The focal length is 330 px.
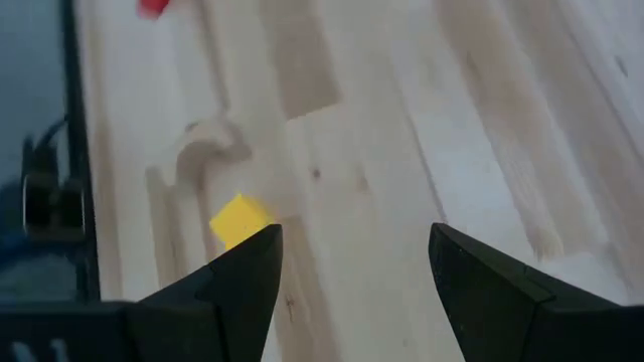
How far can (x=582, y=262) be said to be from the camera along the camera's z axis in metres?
0.194

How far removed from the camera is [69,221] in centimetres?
25.9

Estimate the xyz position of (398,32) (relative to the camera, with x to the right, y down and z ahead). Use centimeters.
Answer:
(5.7, -11.5, 25.0)

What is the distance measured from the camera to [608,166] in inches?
7.88

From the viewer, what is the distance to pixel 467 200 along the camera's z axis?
0.707 feet

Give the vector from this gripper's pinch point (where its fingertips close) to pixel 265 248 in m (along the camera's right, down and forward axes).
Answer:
(-0.026, -0.001, -0.024)

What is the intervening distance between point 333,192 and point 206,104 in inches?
5.37

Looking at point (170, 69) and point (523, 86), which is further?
point (170, 69)

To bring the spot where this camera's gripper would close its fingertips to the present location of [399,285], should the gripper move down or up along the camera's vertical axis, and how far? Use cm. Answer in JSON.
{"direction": "down", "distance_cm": 4.9}

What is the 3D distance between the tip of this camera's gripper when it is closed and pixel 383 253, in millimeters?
120

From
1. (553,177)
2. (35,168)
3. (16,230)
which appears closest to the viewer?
(553,177)

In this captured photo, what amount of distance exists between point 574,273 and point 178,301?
0.223 metres

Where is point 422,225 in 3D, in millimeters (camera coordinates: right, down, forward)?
(65, 29, 219)

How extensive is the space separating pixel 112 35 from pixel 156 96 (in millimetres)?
94

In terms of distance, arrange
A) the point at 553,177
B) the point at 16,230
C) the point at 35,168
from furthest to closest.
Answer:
1. the point at 35,168
2. the point at 16,230
3. the point at 553,177

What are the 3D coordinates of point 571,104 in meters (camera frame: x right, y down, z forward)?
(0.161, -0.052, 0.212)

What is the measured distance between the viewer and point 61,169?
0.912 ft

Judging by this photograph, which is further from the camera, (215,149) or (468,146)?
(215,149)

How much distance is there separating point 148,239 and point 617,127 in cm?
34.3

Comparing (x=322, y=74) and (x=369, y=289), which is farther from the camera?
(x=322, y=74)

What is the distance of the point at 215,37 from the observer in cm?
29.0

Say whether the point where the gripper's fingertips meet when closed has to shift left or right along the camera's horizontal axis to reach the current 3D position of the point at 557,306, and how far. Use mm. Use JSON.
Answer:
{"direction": "right", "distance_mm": 31}

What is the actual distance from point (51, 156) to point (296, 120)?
0.710ft

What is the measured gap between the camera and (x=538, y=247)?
0.658 feet

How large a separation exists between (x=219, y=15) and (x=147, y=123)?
117 millimetres

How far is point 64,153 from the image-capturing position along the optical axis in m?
0.291

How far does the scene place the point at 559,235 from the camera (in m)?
0.199
